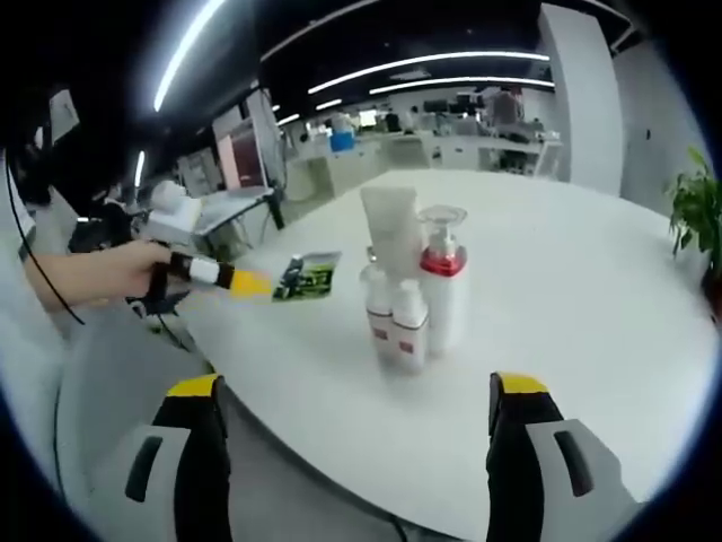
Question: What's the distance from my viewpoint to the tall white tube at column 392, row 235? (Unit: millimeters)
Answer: About 221 millimeters from the camera.

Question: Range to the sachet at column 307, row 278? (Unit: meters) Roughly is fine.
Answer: It's 0.46 meters away.

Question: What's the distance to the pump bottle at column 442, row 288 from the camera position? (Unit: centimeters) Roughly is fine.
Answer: I'd estimate 20 centimeters.

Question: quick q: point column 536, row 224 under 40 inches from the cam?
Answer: Yes

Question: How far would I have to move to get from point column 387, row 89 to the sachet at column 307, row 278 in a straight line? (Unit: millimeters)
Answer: The distance is about 4879 millimeters.

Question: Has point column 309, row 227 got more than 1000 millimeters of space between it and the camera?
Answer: No

